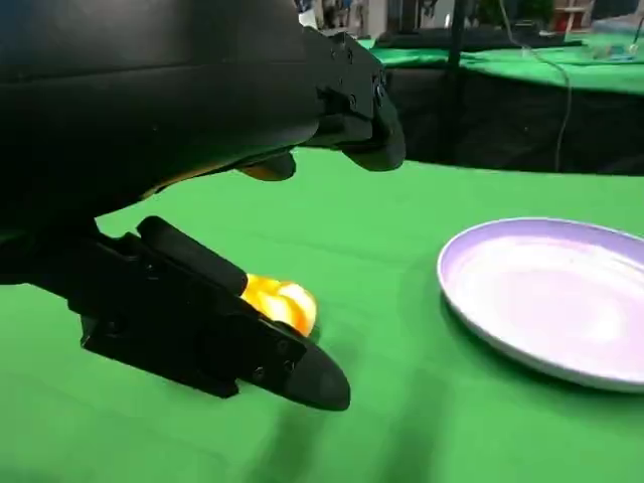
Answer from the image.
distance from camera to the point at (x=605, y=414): 22 cm
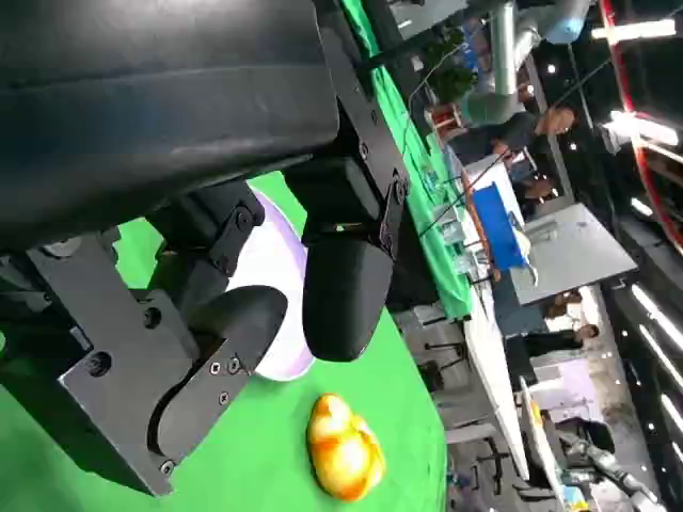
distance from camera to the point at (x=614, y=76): 525 cm
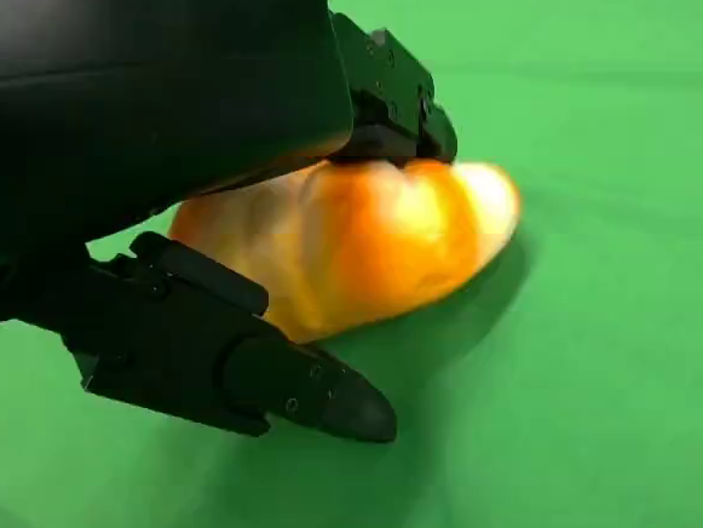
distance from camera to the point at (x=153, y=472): 14 cm
